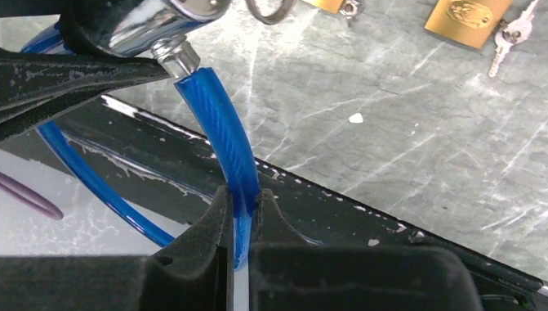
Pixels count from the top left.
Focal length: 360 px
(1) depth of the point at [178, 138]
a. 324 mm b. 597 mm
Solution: a
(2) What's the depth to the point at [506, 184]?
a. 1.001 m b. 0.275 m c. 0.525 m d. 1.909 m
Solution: b
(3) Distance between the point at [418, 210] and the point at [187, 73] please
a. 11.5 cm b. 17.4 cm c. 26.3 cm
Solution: c
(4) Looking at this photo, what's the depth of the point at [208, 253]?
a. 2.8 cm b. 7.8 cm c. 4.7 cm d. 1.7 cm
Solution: b
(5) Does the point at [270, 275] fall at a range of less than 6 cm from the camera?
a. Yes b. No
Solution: a
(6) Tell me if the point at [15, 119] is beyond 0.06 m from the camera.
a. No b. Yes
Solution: b
